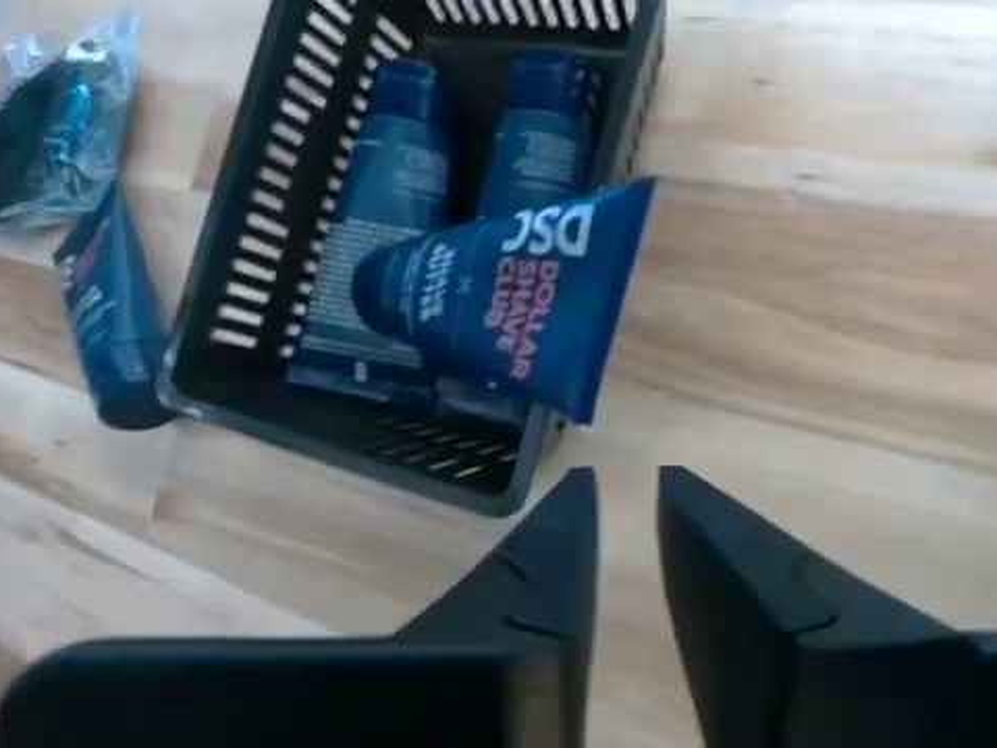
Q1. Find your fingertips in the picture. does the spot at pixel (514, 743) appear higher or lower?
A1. lower

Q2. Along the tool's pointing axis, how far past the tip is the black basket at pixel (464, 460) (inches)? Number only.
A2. 2.0

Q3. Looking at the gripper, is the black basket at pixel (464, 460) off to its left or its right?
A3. left

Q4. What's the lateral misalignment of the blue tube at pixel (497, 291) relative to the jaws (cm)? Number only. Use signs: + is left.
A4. 2.6

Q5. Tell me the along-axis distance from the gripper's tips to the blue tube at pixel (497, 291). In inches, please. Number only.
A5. 1.6

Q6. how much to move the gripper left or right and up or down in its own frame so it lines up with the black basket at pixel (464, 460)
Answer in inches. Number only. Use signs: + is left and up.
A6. [1.5, -0.9]

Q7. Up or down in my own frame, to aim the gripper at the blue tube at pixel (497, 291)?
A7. up

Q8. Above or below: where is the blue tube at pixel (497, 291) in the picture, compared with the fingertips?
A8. above

